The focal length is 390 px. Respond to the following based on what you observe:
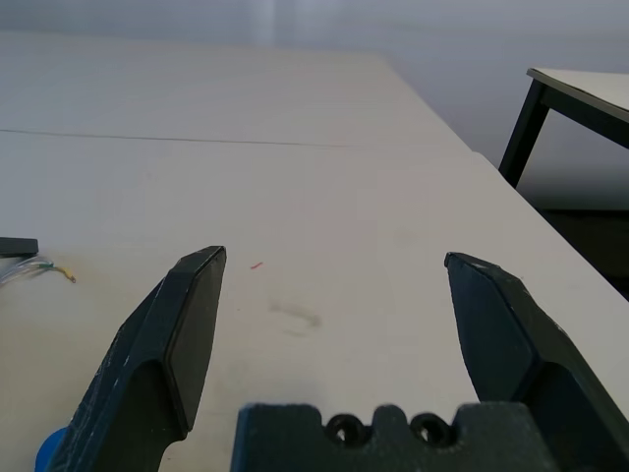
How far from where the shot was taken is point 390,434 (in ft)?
0.204

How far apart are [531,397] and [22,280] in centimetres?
27.2

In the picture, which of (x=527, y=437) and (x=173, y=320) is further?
(x=173, y=320)

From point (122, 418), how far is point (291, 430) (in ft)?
0.098

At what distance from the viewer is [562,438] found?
75mm

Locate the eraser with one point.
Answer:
(50, 450)

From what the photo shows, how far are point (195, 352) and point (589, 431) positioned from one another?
0.083m

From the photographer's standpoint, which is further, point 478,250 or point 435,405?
point 478,250

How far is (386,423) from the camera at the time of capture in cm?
6.4

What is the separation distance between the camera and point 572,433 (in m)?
0.073

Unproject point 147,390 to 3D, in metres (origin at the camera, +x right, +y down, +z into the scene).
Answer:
(-0.032, 0.031, 0.076)

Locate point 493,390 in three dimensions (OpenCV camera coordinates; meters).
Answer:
(0.045, 0.038, 0.093)

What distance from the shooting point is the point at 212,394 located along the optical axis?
0.630 feet

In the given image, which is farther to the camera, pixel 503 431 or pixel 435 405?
pixel 435 405

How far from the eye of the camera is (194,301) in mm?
95

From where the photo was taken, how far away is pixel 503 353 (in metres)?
0.090

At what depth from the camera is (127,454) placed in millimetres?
68
